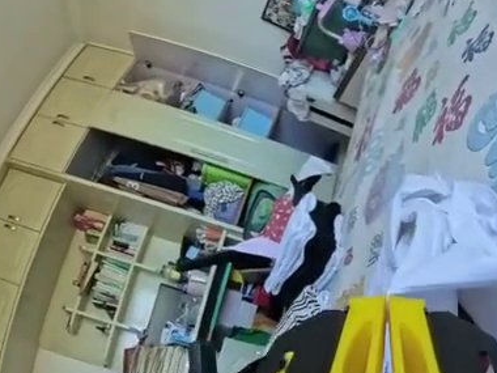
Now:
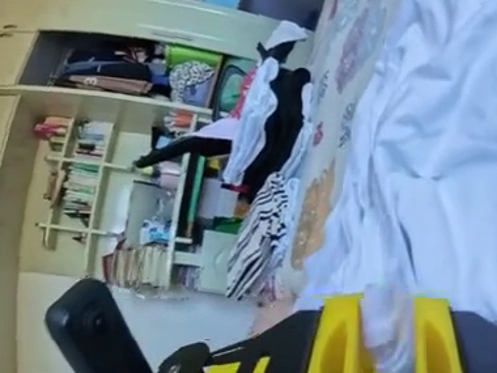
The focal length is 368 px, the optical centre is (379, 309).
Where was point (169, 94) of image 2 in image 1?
[202, 209]
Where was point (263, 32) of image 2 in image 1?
[293, 163]
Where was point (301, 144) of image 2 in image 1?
[333, 264]
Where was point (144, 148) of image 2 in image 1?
[174, 255]
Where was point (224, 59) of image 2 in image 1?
[254, 183]
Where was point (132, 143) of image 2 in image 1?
[163, 249]
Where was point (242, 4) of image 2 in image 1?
[272, 134]
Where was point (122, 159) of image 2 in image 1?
[152, 261]
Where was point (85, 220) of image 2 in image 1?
[111, 312]
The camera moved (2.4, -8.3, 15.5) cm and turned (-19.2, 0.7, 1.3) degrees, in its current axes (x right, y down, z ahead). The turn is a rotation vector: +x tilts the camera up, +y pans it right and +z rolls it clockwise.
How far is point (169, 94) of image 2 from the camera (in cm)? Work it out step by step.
Same point in image 1: (202, 209)
Lens distortion: too large to triangulate
Depth by eye ≈ 216.0 cm
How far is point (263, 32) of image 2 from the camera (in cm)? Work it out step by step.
Same point in image 1: (293, 163)
Lens distortion: too large to triangulate
Depth by eye ≈ 222.0 cm
